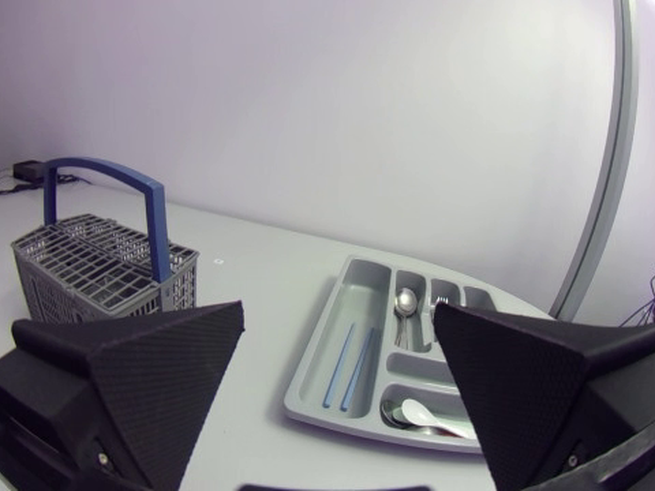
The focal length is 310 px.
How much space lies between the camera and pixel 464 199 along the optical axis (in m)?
0.756

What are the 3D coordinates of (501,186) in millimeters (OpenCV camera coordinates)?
(467, -156, 731)

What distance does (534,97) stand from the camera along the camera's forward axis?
2.077ft

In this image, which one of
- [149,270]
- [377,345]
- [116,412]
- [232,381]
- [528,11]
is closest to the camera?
[116,412]

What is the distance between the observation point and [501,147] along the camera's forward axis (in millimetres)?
697

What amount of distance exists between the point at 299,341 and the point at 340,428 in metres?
0.167

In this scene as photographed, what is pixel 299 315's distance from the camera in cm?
46.6

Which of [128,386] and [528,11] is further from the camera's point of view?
[528,11]

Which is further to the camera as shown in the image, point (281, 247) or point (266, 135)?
point (266, 135)

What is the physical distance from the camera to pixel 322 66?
68.4 centimetres

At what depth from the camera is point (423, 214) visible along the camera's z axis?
78.4 centimetres

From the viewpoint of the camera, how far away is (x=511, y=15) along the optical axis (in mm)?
558

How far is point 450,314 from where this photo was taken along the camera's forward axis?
0.285ft

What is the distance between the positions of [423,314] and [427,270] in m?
0.272

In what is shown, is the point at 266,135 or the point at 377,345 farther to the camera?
the point at 266,135

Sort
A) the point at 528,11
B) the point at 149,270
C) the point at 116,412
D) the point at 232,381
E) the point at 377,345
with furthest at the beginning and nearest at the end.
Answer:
the point at 528,11
the point at 377,345
the point at 232,381
the point at 149,270
the point at 116,412

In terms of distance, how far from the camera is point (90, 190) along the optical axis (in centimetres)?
79.1

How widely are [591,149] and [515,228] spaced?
37.1 centimetres

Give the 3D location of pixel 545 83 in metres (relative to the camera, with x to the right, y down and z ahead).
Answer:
(0.598, -0.441, 0.612)

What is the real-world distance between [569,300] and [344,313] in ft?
1.795

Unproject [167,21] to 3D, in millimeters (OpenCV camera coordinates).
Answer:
(-498, -665, 659)

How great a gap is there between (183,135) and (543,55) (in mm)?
1055

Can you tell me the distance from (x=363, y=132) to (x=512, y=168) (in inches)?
16.36
